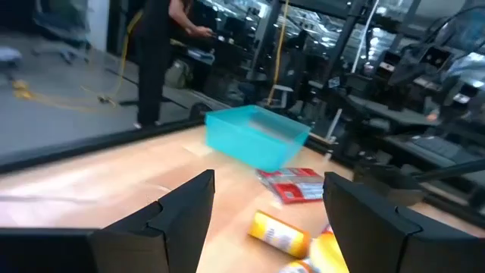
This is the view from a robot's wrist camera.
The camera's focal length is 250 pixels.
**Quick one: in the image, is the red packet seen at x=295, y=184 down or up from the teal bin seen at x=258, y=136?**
Down.

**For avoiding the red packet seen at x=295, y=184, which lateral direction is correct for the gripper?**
Left.

